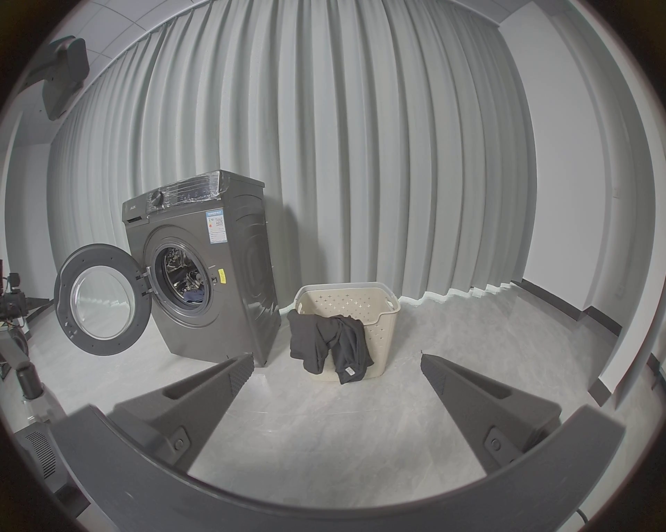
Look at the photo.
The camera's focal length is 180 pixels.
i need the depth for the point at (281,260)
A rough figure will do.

Around 1141 mm.

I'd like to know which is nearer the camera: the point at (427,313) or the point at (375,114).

The point at (375,114).

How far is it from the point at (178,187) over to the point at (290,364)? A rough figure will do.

Around 872 mm.

